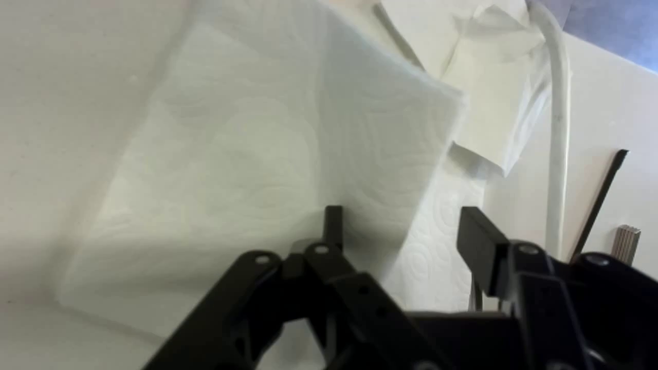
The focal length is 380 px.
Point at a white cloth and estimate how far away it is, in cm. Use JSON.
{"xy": [298, 124], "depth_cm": 17.5}
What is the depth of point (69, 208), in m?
0.17
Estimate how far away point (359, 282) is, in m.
0.10
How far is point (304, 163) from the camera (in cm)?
17.5
